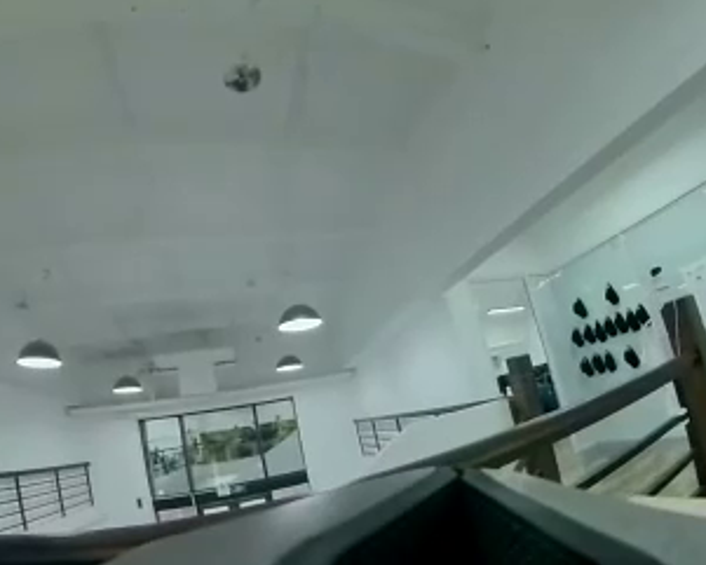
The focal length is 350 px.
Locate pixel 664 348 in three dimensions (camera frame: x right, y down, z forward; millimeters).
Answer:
(3060, 661, 2596)

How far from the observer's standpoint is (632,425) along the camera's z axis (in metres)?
2.93

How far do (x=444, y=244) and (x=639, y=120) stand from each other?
1.97m

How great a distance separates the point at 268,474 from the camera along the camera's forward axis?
616.3 centimetres

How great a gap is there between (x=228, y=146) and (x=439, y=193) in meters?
1.94

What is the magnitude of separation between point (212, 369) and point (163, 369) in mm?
852

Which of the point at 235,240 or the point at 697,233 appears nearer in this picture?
the point at 697,233

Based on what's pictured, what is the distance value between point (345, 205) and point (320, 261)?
1.15 m

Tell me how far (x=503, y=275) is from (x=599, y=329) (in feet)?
4.41

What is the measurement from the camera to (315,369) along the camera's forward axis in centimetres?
670.9

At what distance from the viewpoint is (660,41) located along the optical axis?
1.06 m

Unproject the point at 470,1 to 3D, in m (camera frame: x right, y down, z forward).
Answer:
(0.690, -1.984, 2.009)

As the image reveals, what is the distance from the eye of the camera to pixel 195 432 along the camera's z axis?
6.36 m

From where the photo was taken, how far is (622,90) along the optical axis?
130.8 cm

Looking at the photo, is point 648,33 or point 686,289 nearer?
point 648,33

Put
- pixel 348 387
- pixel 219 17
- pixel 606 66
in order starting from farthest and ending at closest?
1. pixel 348 387
2. pixel 219 17
3. pixel 606 66

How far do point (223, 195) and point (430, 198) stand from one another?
2139 millimetres

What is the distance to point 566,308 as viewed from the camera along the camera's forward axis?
152.42 inches

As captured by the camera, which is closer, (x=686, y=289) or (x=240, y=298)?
(x=686, y=289)

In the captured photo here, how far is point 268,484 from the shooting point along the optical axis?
20.009 feet

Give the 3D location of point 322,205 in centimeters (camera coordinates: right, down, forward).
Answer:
(-36.6, -89.1, 415.0)

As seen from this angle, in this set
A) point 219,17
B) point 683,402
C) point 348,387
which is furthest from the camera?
point 348,387

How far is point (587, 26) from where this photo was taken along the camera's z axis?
143.3cm
